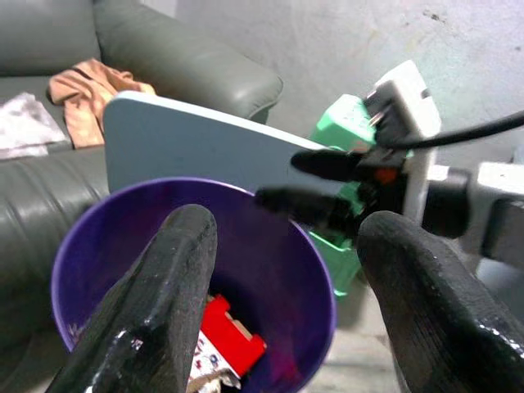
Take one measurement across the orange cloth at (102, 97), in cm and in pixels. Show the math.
True size: about 18.6 cm
Opposite edges: (65, 117), (134, 81)
Size in the image = sqrt((134 - 65)^2 + (117 - 81)^2) = 78 px
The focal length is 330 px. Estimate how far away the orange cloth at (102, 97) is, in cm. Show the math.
Depth = focal length * true size / size in the image = 330 * 18.6 / 78 = 78.7 cm
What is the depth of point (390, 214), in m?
0.095
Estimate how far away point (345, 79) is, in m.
1.082
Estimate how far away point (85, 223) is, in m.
0.339
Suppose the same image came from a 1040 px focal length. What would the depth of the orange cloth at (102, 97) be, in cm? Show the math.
Depth = focal length * true size / size in the image = 1040 * 18.6 / 78 = 248.0 cm
